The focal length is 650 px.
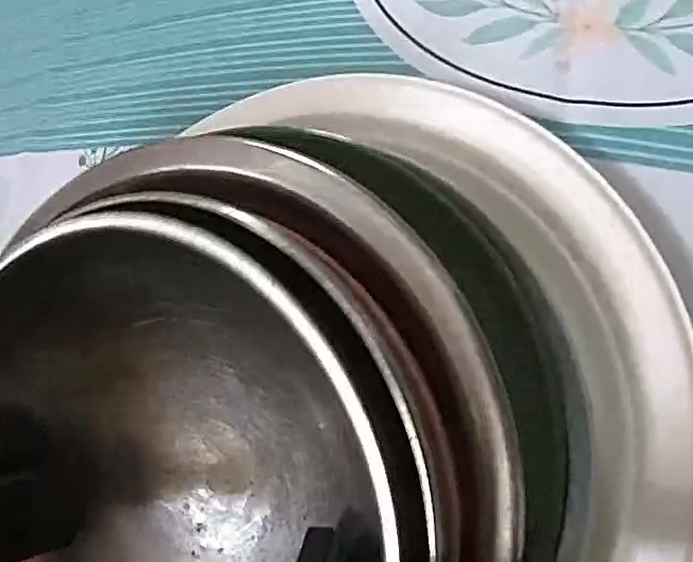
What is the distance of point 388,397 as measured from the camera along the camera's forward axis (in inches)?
3.78

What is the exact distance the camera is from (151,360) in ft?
0.422

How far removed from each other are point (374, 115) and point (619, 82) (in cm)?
7.3

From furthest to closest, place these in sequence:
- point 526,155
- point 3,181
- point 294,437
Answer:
point 3,181, point 526,155, point 294,437

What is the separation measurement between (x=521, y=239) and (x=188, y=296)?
86 mm

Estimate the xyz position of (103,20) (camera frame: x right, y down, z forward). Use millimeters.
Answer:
(-121, -131, 286)

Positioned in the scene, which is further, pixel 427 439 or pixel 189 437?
pixel 189 437

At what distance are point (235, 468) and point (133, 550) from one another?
3.3cm

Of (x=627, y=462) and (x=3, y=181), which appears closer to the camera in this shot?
(x=627, y=462)

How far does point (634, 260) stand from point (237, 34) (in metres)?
0.175

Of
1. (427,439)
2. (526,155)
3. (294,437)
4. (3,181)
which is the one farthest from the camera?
(3,181)

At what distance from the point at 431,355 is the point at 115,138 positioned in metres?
0.206

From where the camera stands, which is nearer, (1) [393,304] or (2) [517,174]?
(1) [393,304]

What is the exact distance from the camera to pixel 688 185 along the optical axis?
15.9 cm

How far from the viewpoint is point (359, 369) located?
9.6cm

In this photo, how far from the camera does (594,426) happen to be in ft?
0.470

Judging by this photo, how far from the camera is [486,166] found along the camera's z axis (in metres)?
0.168

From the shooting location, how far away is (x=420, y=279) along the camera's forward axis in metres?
0.110

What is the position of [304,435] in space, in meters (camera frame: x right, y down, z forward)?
(-0.008, 0.029, 0.119)

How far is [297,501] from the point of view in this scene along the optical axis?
0.397 feet

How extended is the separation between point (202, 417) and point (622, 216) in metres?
0.108

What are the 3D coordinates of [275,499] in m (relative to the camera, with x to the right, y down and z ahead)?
(-0.015, 0.043, 0.123)

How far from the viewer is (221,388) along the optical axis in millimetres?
126
